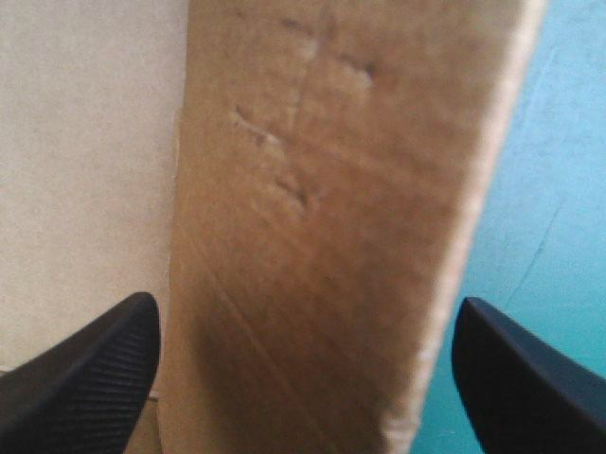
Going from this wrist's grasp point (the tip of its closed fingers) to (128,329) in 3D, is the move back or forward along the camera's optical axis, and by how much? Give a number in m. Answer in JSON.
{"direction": "back", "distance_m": 0.021}

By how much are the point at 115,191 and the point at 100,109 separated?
0.091ft

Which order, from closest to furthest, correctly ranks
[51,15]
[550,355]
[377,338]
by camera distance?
[377,338]
[550,355]
[51,15]

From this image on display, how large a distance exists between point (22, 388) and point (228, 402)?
1.75 inches

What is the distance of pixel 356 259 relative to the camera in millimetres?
65

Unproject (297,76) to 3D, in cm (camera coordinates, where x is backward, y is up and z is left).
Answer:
(-7.7, 2.1, 0.1)

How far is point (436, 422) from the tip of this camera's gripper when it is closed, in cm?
9.8

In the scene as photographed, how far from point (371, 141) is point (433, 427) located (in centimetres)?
16.3

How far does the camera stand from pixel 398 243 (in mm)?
59

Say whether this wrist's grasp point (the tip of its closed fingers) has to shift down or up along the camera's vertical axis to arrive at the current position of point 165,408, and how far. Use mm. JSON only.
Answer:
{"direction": "down", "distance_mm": 39}

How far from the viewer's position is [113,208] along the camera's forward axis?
0.163 meters

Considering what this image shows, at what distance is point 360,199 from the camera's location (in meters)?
0.064

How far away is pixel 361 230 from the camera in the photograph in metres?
0.064

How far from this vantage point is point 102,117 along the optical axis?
155 mm

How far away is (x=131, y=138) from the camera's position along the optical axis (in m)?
0.156

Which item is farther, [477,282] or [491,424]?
[477,282]

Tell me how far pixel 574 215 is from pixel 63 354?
0.157m

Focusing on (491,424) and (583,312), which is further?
(583,312)

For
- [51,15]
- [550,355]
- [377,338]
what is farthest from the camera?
[51,15]

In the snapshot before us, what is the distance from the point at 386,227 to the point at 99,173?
128 millimetres

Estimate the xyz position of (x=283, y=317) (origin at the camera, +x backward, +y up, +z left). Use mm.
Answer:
(-82, -20, 3)

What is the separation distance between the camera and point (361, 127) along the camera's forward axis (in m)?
0.064

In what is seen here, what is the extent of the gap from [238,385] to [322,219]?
5.0cm

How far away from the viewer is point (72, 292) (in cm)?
17.3

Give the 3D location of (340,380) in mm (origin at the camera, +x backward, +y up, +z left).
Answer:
(-69, -26, -6)

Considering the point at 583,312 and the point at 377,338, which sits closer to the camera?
the point at 377,338

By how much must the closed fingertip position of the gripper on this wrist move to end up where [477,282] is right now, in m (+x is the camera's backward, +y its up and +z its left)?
(-0.047, 0.004, -0.062)
